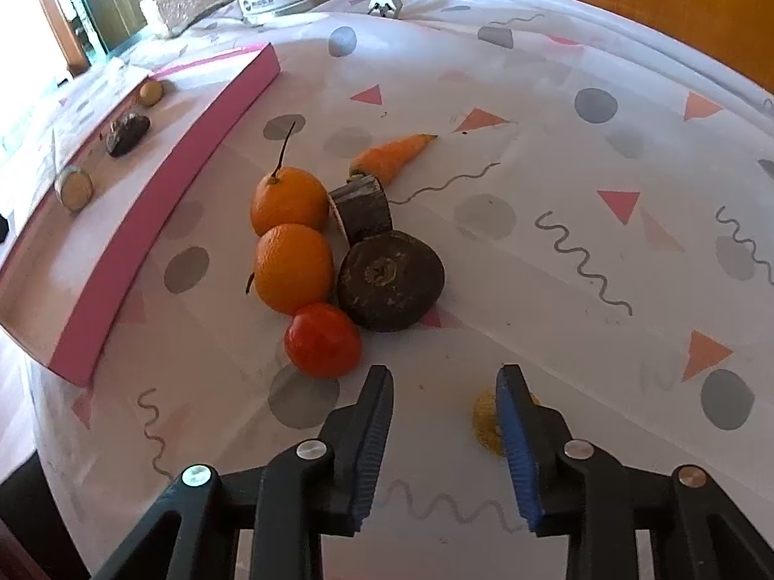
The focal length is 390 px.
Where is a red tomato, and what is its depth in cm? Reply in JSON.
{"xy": [320, 340], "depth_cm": 13.9}
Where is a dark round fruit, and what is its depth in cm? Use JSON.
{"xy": [390, 280], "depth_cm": 15.4}
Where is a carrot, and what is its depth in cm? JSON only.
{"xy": [383, 161], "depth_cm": 20.3}
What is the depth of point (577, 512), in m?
0.063
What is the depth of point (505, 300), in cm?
17.2
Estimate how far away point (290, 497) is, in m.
0.061
